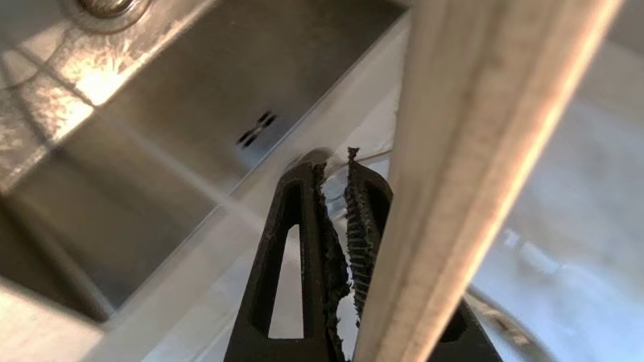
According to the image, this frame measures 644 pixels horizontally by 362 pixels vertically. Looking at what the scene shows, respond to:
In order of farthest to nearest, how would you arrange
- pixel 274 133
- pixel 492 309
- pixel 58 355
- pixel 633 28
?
pixel 633 28, pixel 274 133, pixel 492 309, pixel 58 355

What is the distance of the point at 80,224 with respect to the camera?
1.731ft

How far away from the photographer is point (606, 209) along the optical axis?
61.1 cm

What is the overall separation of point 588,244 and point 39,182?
61.1cm

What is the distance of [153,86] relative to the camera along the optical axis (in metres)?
0.596

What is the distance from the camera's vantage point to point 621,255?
58.5 centimetres

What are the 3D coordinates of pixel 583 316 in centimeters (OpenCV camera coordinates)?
(27.2, 14.3, 55.6)

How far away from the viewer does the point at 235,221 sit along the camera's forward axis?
53.6cm

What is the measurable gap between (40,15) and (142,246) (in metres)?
0.243

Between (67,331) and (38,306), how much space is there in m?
0.054

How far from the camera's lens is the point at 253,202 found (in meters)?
0.540

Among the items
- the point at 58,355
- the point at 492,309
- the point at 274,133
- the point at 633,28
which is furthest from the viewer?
the point at 633,28

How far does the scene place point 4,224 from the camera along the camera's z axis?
49.1 cm

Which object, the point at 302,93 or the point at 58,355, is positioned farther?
the point at 302,93

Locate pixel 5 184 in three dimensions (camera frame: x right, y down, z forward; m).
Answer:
(-0.344, 0.004, 0.536)

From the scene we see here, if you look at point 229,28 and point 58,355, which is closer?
point 58,355

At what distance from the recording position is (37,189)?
54.4 cm

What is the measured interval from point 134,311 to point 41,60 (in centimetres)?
26.6

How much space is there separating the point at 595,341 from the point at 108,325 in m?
0.488

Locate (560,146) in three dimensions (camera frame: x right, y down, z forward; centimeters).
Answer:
(28.7, -4.2, 64.9)

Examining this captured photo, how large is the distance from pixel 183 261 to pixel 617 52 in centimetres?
62.3

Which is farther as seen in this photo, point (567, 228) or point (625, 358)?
point (567, 228)

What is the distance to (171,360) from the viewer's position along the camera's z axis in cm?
55.0
